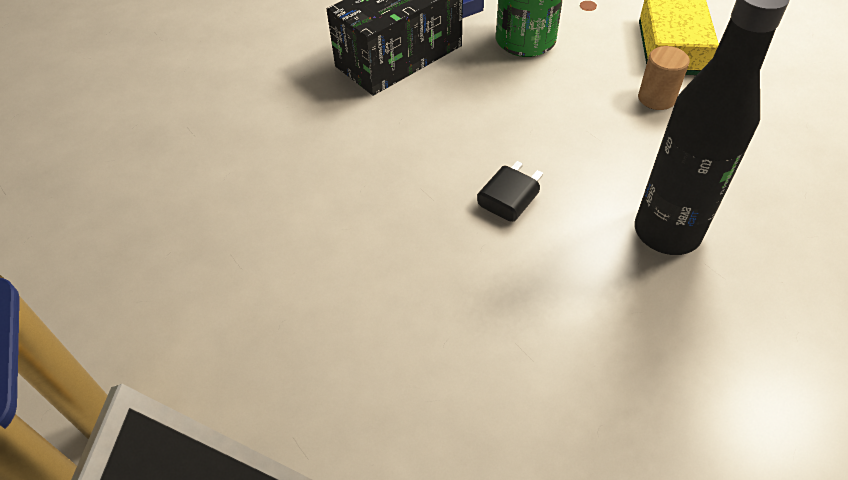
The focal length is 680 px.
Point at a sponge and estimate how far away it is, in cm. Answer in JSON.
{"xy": [679, 30], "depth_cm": 72.3}
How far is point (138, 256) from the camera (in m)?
0.599
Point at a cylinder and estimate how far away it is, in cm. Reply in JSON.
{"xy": [663, 77], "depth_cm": 67.0}
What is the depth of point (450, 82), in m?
0.739
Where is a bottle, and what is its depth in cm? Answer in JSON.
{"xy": [708, 133], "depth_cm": 48.0}
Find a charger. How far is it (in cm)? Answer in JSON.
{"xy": [509, 192], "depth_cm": 60.9}
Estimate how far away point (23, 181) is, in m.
0.660
